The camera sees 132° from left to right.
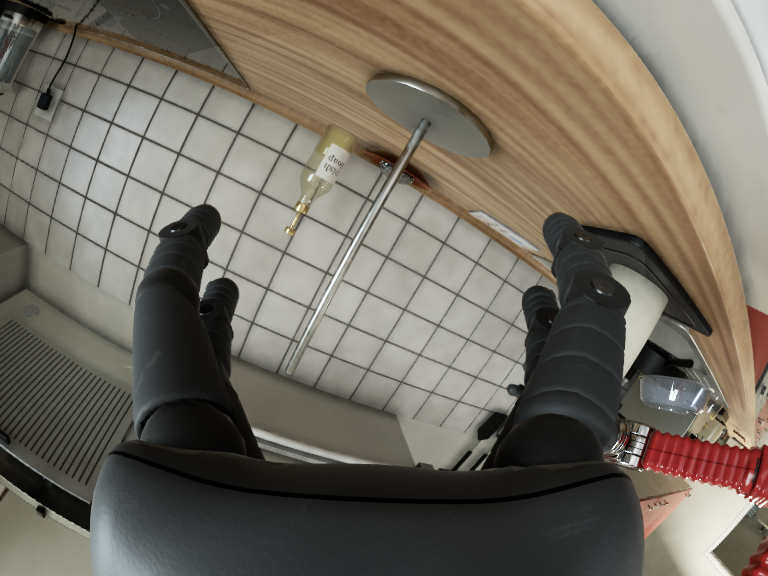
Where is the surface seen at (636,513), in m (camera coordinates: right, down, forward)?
(0.032, 0.029, 0.027)

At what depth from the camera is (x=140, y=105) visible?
1.677 feet

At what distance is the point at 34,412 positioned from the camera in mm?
346

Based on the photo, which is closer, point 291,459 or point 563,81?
point 563,81

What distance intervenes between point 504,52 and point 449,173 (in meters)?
0.35

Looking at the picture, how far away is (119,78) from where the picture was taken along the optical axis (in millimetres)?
471

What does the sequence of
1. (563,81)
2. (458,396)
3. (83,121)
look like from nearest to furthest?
(563,81) < (83,121) < (458,396)

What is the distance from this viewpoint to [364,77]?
0.851 feet

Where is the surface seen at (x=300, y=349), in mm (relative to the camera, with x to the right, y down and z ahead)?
(-83, 61, 319)

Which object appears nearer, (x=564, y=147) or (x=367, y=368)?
(x=564, y=147)

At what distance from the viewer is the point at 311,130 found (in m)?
0.62

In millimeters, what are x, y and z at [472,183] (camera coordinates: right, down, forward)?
(127, -150, 451)

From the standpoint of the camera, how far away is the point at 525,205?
391mm

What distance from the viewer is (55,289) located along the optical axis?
58.3cm

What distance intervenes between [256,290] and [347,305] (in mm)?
212

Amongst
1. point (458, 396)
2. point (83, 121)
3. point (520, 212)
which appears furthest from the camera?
point (458, 396)

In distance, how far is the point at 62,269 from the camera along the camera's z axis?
575 millimetres

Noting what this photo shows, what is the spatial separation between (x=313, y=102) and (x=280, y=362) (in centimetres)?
59.0

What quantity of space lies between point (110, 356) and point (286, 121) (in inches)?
27.92

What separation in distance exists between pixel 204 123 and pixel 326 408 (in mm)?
708

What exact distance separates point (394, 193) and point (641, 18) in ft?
2.04

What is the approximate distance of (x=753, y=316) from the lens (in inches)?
10.80

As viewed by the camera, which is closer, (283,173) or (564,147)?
(564,147)
